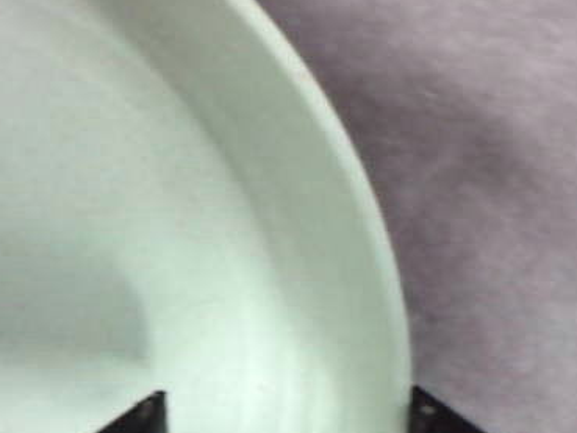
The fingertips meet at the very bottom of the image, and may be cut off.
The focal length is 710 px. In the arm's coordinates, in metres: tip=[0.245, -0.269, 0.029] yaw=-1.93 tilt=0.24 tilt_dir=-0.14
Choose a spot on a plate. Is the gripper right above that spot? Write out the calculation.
Plate: pixel (8, 208)
Spot straight below the gripper: (289, 393)
Offset right in the image ~ -0.059 m
Offset up in the image ~ 0.038 m
Image right, in the arm's axes = (cos(yaw), sin(yaw)) = (cos(-1.93), sin(-1.93)) = (-0.352, -0.936)
Image up, in the arm's axes = (-sin(yaw), cos(yaw)) = (0.936, -0.352)
Move = offset right * image right + offset up * image up = -0.059 * (-0.352, -0.936) + 0.038 * (0.936, -0.352) = (0.056, 0.042) m
Target = tip + move = (0.245, -0.269) + (0.056, 0.042) = (0.301, -0.227) m
Distance to move = sqrt(0.056**2 + 0.042**2) = 0.070 m
Lined up (within 0.02 m)? 0.070 >= 0.02, so no
